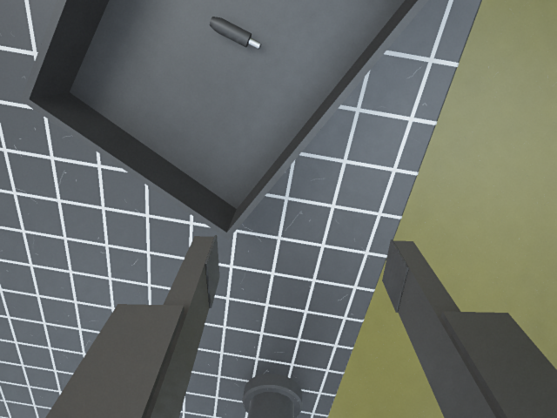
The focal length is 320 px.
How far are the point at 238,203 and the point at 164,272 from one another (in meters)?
0.14

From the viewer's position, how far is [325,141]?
32.3cm

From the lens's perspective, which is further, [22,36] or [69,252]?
[69,252]

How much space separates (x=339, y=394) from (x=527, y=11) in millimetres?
1865

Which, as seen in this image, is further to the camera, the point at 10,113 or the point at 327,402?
the point at 327,402

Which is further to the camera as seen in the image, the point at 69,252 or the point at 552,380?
the point at 69,252

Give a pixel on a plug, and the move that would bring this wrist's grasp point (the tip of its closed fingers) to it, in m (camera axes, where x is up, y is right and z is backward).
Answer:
(233,32), offset (0.167, -0.047, -0.148)

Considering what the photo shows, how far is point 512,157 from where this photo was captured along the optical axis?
1.17 meters

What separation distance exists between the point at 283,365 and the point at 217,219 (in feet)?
0.89

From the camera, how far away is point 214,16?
0.892 ft

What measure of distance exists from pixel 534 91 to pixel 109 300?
1.34 metres

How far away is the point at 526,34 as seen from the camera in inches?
39.31

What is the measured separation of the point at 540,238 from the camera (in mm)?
1297

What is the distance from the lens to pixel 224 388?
502 mm

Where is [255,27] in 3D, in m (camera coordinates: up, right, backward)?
(0.157, -0.020, -0.280)

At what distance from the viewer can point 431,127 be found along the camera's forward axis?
0.31m

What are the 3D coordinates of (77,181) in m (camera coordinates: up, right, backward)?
(0.031, -0.224, -0.362)

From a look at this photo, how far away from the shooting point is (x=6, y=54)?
0.31 m
